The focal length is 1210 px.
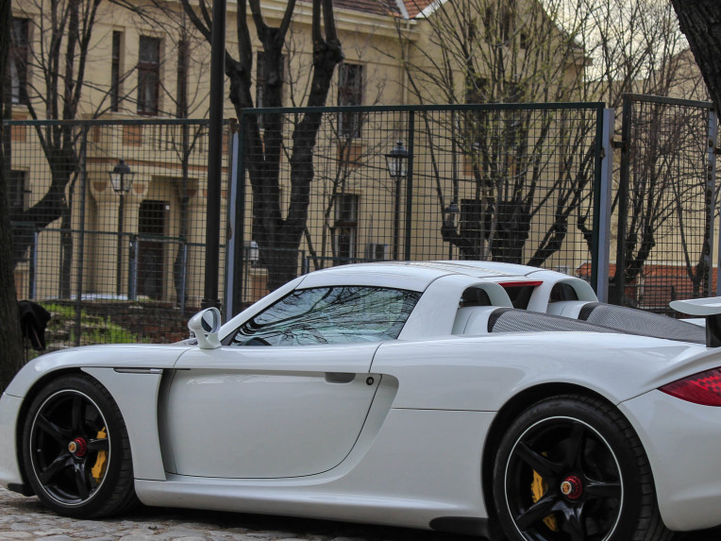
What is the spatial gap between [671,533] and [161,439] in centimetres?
250

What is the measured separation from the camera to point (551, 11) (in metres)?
24.6

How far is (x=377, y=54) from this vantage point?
32878 millimetres

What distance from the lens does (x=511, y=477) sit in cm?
464

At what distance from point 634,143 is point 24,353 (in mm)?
5193

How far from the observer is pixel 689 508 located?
4264 mm

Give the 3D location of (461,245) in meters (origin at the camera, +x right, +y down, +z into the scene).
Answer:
(0.76, -0.19, 9.08)

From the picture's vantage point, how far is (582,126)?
8.66m

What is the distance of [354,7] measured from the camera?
109ft

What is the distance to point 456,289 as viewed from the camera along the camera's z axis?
5.24 m

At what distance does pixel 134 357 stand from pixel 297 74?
25782mm

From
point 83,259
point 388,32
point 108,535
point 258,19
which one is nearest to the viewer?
point 108,535

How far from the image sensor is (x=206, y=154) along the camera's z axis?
10.9 m

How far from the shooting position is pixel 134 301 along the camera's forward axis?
1180 cm

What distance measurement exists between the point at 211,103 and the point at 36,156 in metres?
2.94

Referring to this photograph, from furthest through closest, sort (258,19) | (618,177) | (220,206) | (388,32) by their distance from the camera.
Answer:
1. (388,32)
2. (258,19)
3. (220,206)
4. (618,177)

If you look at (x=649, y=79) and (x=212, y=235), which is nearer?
(x=212, y=235)

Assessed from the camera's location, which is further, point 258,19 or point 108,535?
point 258,19

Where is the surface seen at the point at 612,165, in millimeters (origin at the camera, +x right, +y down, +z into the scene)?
(1783, -740, 8478)

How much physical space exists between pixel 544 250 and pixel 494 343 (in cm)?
400

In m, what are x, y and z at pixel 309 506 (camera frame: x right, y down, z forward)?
(-0.22, 1.02, 5.27)

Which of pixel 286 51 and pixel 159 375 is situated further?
pixel 286 51

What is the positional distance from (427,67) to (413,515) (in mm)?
26529
